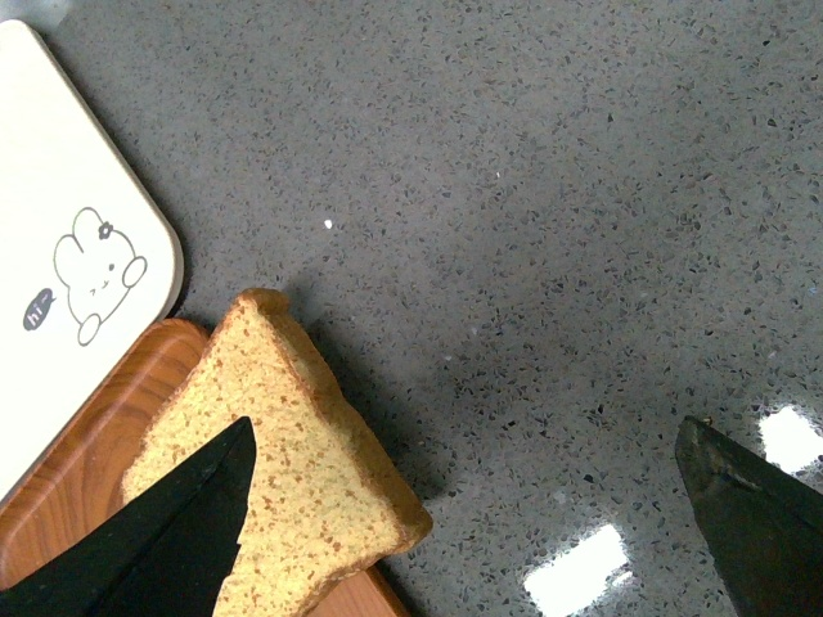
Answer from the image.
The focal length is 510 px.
Q: For the next grasp on the wood tray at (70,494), shift left or shift right?
A: Left.
Q: Ignoring left-right and up-down, how far ahead of the fingers along the approach axis is the wood tray (inches)?
A: 4.7 inches.
Q: wrist camera vertical offset from the gripper's centerline to the wood tray
In inches, please.
A: 6.3 inches down.
